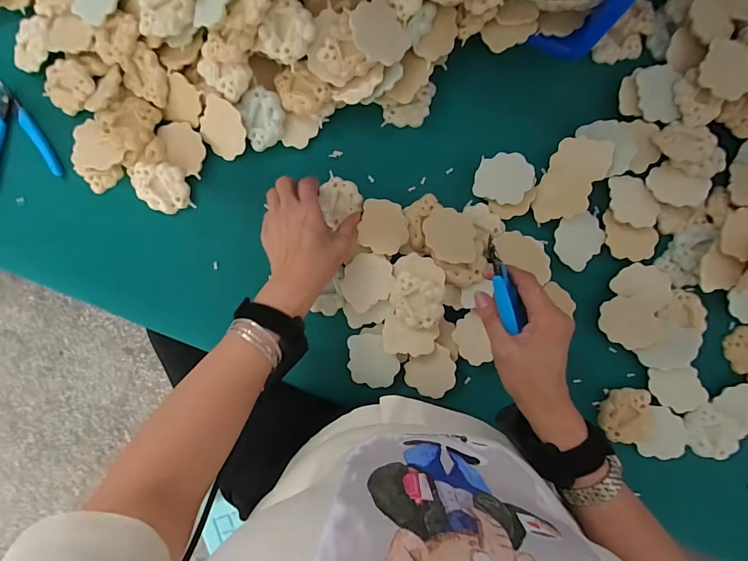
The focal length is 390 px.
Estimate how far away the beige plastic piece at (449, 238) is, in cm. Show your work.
Opposite edges: (449, 207), (449, 263)
Real size ≈ 6.1 cm
Apparent size = 263 − 207 = 56 px
Distance = focal length × real size / apparent size = 390 × 6.1 / 56 = 42.5 cm
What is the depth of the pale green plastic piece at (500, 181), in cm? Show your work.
Opposite edges: (473, 179), (535, 179)
Real size ≈ 7.1 cm
Apparent size = 535 − 473 = 62 px
Distance = focal length × real size / apparent size = 390 × 7.1 / 62 = 44.7 cm
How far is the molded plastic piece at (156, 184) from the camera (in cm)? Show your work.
Opposite edges: (145, 162), (171, 215)
Real size ≈ 6.9 cm
Apparent size = √((171 − 145)² + (215 − 162)²) = 59 px
Distance = focal length × real size / apparent size = 390 × 6.9 / 59 = 45.6 cm
